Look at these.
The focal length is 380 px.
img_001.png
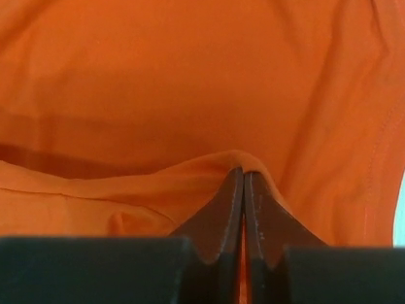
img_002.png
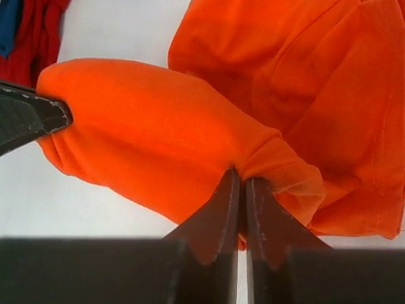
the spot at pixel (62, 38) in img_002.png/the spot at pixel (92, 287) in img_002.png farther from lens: The spot at pixel (62, 38) in img_002.png
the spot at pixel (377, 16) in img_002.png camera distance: 23.0 centimetres
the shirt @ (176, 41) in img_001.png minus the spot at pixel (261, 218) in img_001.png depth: 17.8 centimetres
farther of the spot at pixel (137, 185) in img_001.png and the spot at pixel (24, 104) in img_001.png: The spot at pixel (24, 104) in img_001.png
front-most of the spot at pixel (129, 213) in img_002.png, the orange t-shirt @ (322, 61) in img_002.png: The orange t-shirt @ (322, 61) in img_002.png
